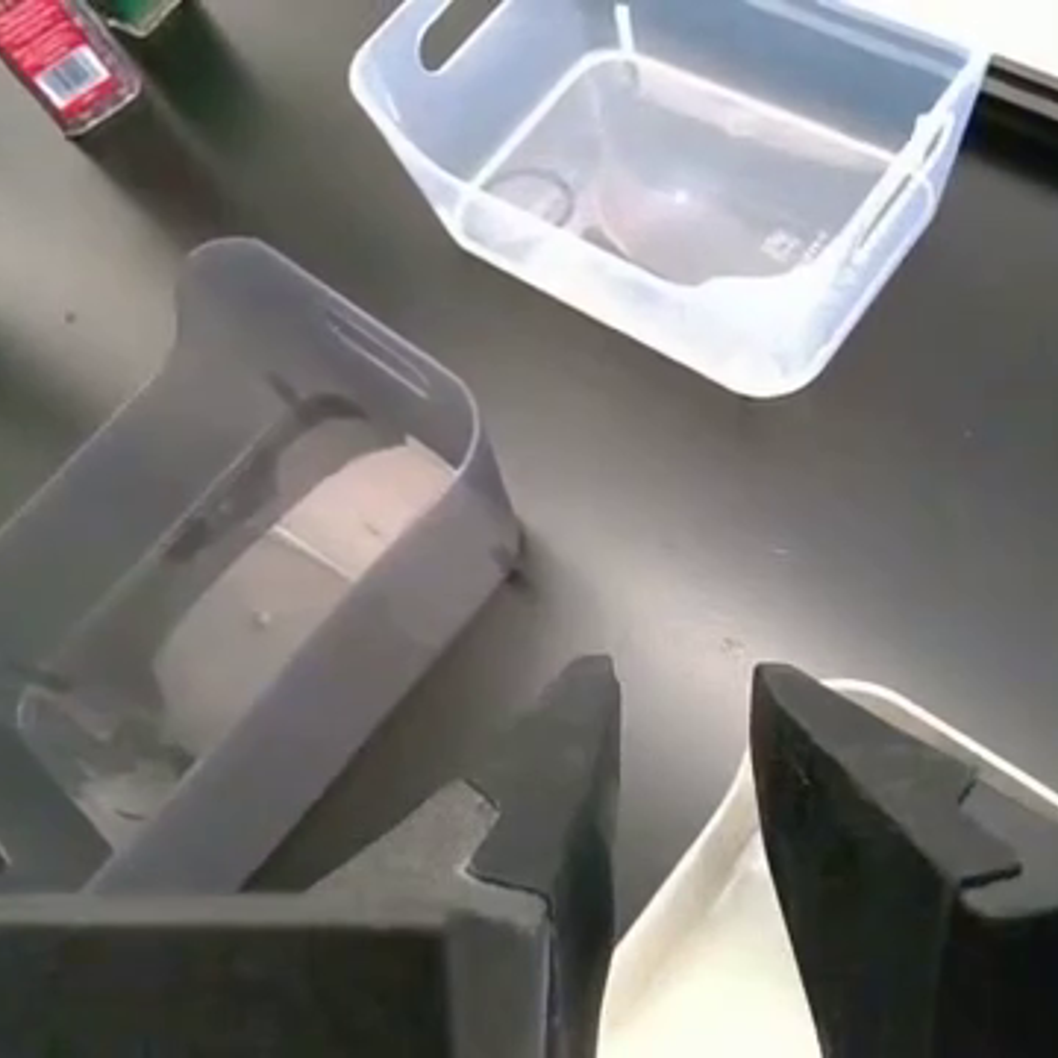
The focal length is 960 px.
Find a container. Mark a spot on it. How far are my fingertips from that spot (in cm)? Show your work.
Where the fingertips would meet: at (686, 705), depth ≈ 10.9 cm
Container: at (95, 706), depth ≈ 35.9 cm
Forward = object depth - fingertip depth = 35.9 - 10.9 = 25.0 cm
Right of the fingertips ≈ -19.8 cm
Down from the fingertips ≈ 4.4 cm
Distance = √(forward² + right² + down²) = √(25.0² + (-19.8)² + 4.4²) = 32.2 cm
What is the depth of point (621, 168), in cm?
41.1
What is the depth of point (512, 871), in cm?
6.1
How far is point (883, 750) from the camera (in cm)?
8.1
